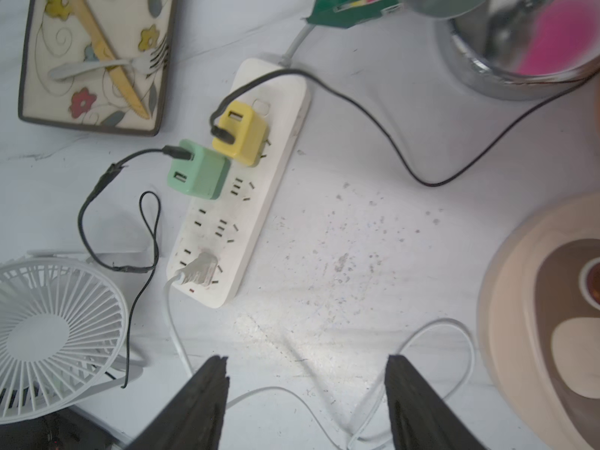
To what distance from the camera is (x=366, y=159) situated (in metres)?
0.249

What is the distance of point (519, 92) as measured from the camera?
21.5cm

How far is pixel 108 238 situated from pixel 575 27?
501 mm

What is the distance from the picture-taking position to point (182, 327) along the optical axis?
0.296 m

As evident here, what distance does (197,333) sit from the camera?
291 mm

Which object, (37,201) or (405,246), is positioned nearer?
(405,246)

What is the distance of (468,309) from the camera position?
227 mm

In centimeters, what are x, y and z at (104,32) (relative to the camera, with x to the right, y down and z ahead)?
(-23.8, -21.9, 31.9)

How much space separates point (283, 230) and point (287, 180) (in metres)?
0.050

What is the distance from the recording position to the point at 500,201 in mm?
221

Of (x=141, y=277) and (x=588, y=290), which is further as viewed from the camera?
(x=141, y=277)

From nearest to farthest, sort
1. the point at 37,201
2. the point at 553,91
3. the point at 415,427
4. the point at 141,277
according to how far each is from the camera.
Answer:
the point at 415,427 → the point at 553,91 → the point at 141,277 → the point at 37,201

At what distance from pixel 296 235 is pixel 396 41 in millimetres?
205

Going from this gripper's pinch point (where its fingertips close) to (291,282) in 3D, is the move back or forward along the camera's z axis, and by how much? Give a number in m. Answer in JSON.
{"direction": "forward", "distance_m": 0.171}

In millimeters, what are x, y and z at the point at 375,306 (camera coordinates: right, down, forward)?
(75, 75, 245)

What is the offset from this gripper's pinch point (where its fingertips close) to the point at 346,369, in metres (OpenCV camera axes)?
(0.042, 0.084, 0.156)

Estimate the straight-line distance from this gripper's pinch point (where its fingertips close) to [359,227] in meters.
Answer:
0.172

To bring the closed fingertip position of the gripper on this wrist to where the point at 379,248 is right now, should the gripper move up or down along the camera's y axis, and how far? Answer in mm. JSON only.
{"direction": "up", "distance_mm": 30}

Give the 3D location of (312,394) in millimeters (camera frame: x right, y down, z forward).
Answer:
(14, 163, 259)

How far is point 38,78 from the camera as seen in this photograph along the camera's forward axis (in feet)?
1.125

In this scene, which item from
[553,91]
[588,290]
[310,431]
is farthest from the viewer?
[310,431]

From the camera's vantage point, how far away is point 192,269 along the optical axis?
238 mm

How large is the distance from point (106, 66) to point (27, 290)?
0.801 feet

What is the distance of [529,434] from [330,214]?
0.838 feet

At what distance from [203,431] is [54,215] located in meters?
0.399

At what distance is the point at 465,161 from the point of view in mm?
228

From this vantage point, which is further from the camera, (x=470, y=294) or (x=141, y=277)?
(x=141, y=277)
